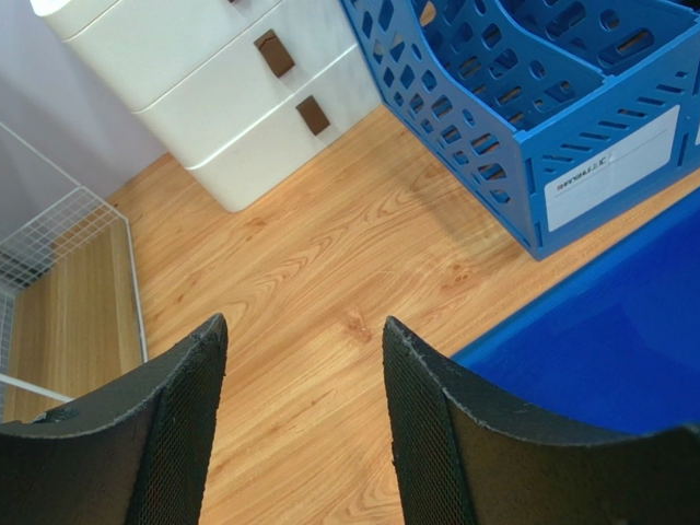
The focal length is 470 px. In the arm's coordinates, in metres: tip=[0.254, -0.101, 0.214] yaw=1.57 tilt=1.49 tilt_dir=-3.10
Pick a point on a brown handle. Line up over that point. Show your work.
Brown handle: pixel (268, 44)
Going straight down, the gripper lands at: (452, 462)
Error right in the picture ≈ -0.076 m
Error up in the picture ≈ 0.328 m
Picture right, in the arm's axes = (cos(yaw), sin(yaw)) = (cos(1.57), sin(1.57)) = (0.001, 1.000)
Picture up, in the arm's axes = (-sin(yaw), cos(yaw)) = (-1.000, 0.001)
Move = error right × picture right + error up × picture up = -0.076 × (0.001, 1.000) + 0.328 × (-1.000, 0.001) = (-0.328, -0.076) m
New position = tip + move = (0.254, -0.101) + (-0.328, -0.076) = (-0.074, -0.177) m
Distance to move = √((-0.328)² + (-0.076)²) = 0.337 m
Lined up before moving (within 0.02 m)? 0.337 ≥ 0.02, so no
